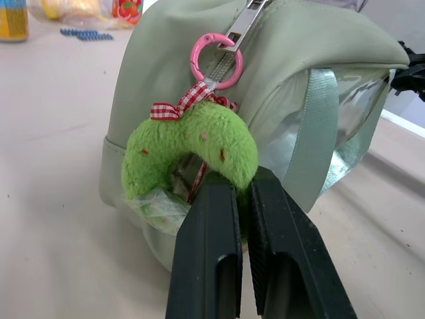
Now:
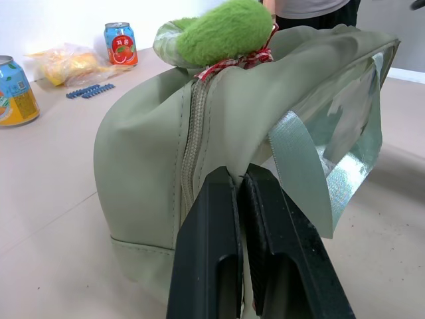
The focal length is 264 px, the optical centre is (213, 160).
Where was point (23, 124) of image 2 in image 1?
[9, 42]
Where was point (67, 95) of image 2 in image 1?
[61, 30]
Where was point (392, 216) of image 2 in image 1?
[353, 214]
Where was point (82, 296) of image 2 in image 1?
[57, 214]
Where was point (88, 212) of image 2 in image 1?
[72, 142]
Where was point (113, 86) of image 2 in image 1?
[112, 38]
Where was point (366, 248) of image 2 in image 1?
[329, 233]
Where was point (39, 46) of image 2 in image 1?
out of view
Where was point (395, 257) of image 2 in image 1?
[351, 245]
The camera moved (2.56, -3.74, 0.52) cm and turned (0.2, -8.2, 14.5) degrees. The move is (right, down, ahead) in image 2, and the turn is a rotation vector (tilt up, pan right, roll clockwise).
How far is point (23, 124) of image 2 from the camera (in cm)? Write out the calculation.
In image 1: (9, 42)
Lens distortion: too large to triangulate
Depth by eye ≈ 39.4 cm
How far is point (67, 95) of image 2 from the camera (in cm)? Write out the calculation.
In image 1: (61, 30)
Lens distortion: small
Without the rotation = (61, 30) rotated by (-0.2, 8.2, -14.5) degrees = (83, 75)
Shift in y = 75 - 95 = -20 px
Pixels from centre = 75 - 160 = -85 px
Depth = (focal length × move down - pixels from centre × move ahead) / shift = (264 × (-3.74) - (-85) × 0.52) / (-20) = (-987.36 - (-44.2)) / (-20) = -943.16 / (-20) = 47.2 cm
